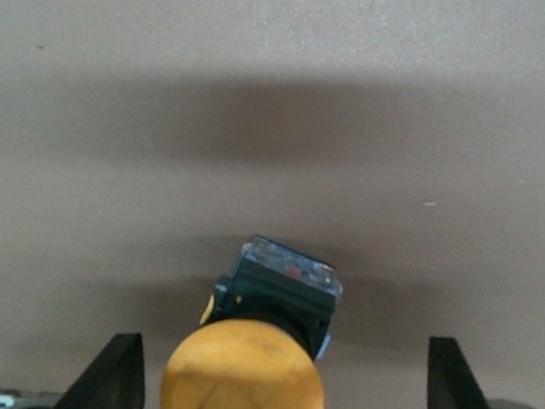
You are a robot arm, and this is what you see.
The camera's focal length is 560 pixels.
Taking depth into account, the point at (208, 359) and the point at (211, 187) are 83 mm apart.
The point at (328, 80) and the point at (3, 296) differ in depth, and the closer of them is the point at (328, 80).
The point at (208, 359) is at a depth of 135 mm.
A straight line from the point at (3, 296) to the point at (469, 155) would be 181 mm long.
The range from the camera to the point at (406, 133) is 194 mm.
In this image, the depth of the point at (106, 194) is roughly 210 mm.
